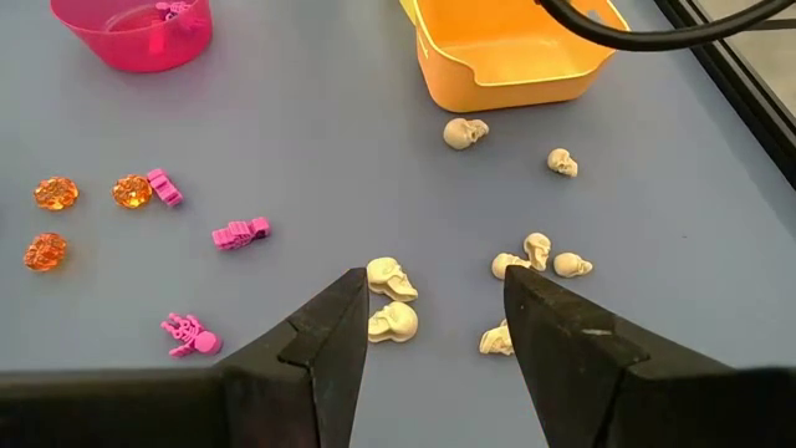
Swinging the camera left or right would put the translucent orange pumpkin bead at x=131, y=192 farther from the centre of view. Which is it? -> right
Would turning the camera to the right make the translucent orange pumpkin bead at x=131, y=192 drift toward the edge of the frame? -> yes
